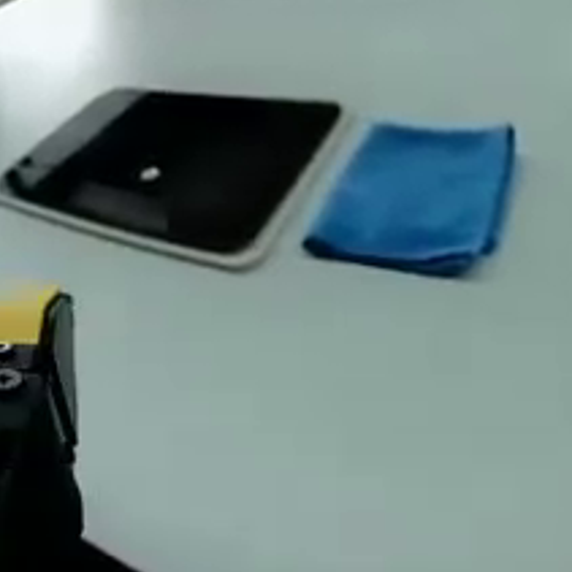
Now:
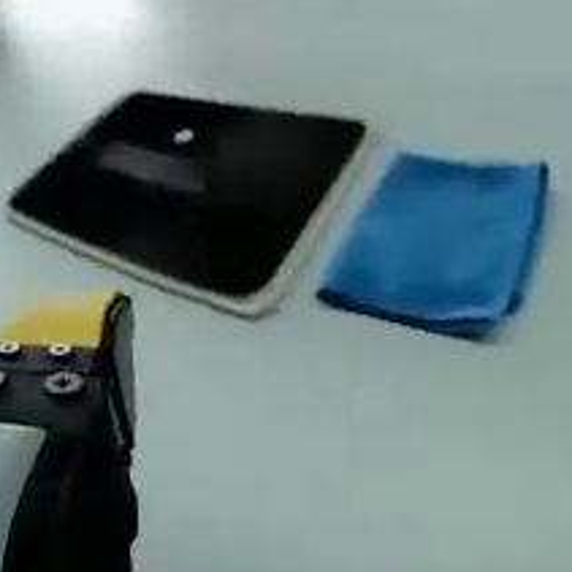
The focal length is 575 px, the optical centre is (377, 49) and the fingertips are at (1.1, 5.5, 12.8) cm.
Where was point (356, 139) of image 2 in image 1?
[332, 119]
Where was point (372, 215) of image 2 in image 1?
[353, 176]
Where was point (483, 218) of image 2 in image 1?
[456, 175]
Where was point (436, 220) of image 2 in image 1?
[412, 178]
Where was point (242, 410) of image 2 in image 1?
[232, 353]
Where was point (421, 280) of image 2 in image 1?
[400, 228]
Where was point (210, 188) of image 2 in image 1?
[193, 165]
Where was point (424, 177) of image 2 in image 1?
[398, 142]
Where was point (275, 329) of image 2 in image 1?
[261, 279]
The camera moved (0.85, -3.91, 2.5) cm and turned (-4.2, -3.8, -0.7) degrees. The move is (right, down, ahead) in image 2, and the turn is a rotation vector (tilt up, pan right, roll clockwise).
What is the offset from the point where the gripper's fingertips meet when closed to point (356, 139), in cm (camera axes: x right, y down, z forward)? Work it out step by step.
Match in image 1: (332, 119)
Lens distortion: small
Corrected for the turn = (332, 119) rotated by (4.2, 3.8, 0.7) degrees = (370, 76)
Disparity in y = 76 - 139 = -63 px
Pixels from centre = 76 - 49 = 27 px
Depth = (focal length × move down - pixels from centre × move ahead) / disparity = (575 × (-3.91) - 27 × 2.5) / (-63) = (-2248.25 - 67.5) / (-63) = -2315.75 / (-63) = 36.8 cm
Right of the camera = (x - centre x) × depth / focal length = (356 - 377) × 36.8 / 575 = -1.3 cm
Down from the camera = (y - centre y) × depth / focal length = (139 - 49) × 36.8 / 575 = 5.8 cm
Offset = (right, down, depth) - fingertips = (-1.3, 5.8, 36.8) - (1.1, 5.5, 12.8) = (-2.4, 0.3, 24.0) cm
Would the fingertips close on that exact spot? no
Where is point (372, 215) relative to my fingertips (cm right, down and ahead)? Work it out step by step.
Match in image 1: (353, 176)
Lens distortion: small
Corrected for the turn = (353, 176) rotated by (4.2, 3.8, 0.7) degrees = (390, 132)
Disparity in y = 132 - 215 = -83 px
Pixels from centre = 132 - 49 = 83 px
Depth = (focal length × move down - pixels from centre × move ahead) / disparity = (575 × (-3.91) - 83 × 2.5) / (-83) = (-2248.25 - 207.5) / (-83) = -2455.75 / (-83) = 29.6 cm
Right of the camera ≈ -0.2 cm
Down from the camera ≈ 8.8 cm
Offset = (right, down, depth) - fingertips = (-0.2, 8.8, 29.6) - (1.1, 5.5, 12.8) = (-1.3, 3.3, 16.8) cm
Would the fingertips close on that exact spot? no
